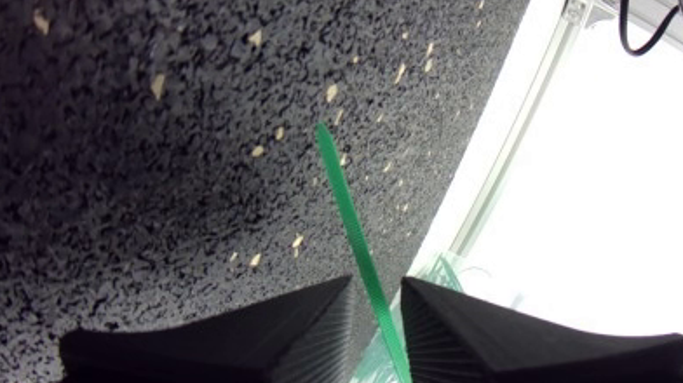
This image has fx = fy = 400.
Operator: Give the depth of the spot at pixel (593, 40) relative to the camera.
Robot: 50.8 cm
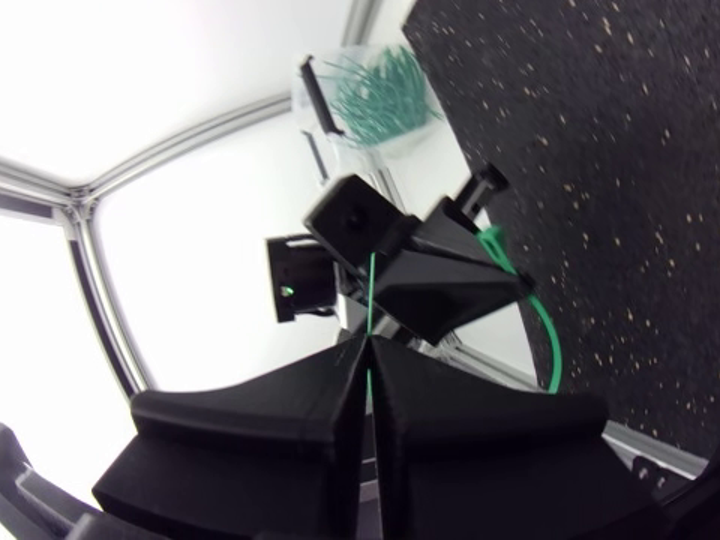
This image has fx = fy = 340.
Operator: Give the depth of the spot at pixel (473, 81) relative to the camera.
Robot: 32.8 cm
